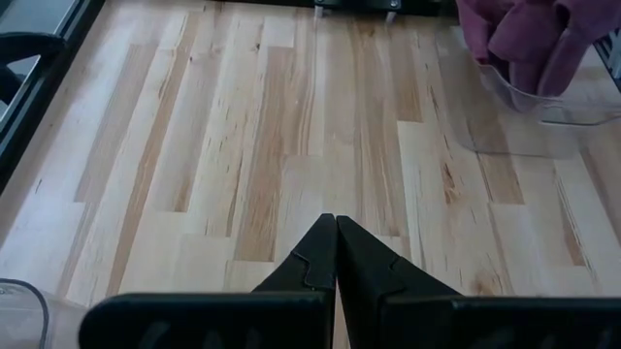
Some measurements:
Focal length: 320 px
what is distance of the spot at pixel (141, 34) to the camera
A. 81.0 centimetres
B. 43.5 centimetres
B
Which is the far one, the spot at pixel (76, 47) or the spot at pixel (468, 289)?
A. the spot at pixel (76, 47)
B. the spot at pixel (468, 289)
A
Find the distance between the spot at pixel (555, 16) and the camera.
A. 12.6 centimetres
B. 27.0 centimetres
B
